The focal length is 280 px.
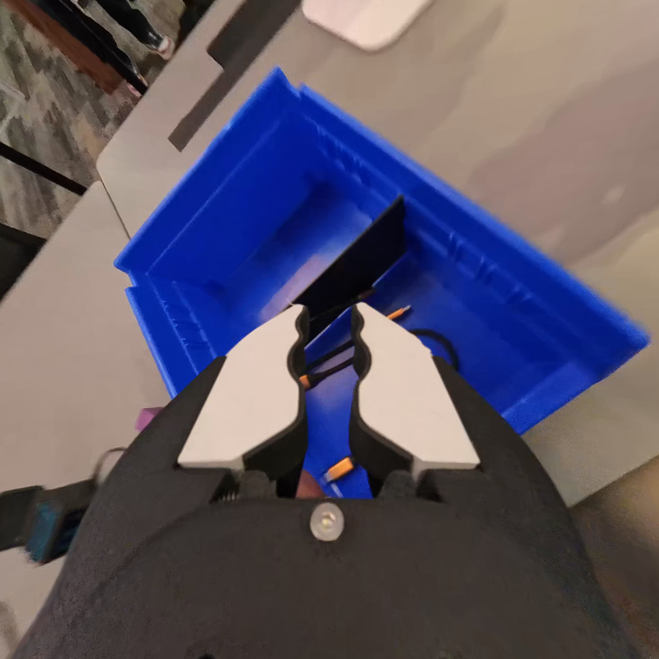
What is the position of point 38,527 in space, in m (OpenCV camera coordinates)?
(-0.347, 0.235, 0.329)

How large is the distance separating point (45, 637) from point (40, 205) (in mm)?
3149

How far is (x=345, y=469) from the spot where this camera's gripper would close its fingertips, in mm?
150

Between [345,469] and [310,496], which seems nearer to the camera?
[310,496]

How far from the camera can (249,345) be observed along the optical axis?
98mm

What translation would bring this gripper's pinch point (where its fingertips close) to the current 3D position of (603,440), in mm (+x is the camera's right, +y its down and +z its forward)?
(177, 82, 36)

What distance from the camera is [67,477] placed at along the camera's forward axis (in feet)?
1.30

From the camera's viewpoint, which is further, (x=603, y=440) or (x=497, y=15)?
(x=497, y=15)

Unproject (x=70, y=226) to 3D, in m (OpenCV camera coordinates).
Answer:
(-0.477, -0.191, 0.509)

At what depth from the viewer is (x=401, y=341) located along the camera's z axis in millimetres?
100

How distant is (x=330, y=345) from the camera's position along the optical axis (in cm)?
26.1

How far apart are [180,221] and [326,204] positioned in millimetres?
142

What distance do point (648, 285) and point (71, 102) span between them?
3500 mm

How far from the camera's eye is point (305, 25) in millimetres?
352

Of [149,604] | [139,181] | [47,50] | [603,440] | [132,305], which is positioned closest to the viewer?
[149,604]

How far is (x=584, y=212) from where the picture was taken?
20.5cm

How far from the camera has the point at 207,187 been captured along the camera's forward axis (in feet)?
0.79

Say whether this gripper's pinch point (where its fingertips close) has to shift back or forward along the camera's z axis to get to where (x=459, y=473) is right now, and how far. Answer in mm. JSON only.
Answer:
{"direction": "back", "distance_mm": 82}

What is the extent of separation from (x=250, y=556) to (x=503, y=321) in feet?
0.65

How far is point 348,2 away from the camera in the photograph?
1.070ft

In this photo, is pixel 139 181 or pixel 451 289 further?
pixel 139 181

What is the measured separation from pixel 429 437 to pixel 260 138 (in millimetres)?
266

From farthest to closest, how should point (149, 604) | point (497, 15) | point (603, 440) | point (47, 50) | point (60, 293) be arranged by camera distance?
point (47, 50) > point (60, 293) > point (497, 15) > point (603, 440) > point (149, 604)

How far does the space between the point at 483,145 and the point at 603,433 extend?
0.790 ft

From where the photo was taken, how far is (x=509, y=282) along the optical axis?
0.485 feet

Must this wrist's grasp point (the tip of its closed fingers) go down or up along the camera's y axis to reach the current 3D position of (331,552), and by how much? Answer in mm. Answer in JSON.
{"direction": "down", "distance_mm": 47}

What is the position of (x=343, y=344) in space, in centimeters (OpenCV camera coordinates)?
(1.3, 1.4, 25.5)
